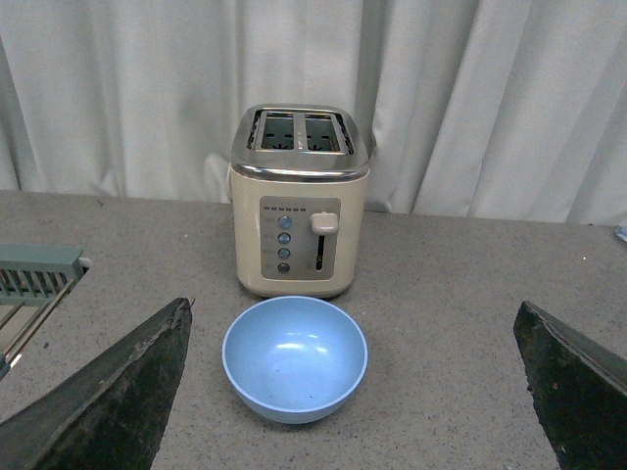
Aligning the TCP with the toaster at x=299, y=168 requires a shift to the left.
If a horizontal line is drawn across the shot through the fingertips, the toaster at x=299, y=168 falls above it.
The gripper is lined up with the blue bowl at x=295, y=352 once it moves 0.029 meters to the left and 0.250 meters down.
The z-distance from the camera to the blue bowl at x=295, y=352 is 0.424 meters.
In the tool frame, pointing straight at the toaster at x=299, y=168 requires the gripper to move down.
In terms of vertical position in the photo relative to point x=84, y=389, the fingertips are further up.
